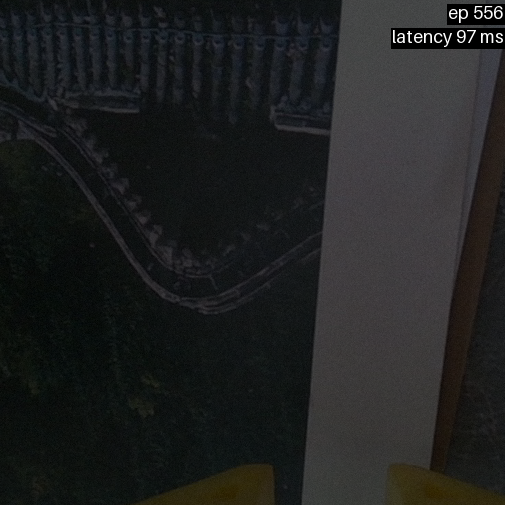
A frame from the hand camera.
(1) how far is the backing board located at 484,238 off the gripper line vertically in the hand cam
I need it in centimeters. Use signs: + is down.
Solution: -3.9
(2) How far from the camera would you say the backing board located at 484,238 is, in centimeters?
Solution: 9.5
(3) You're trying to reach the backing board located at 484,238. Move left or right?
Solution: right
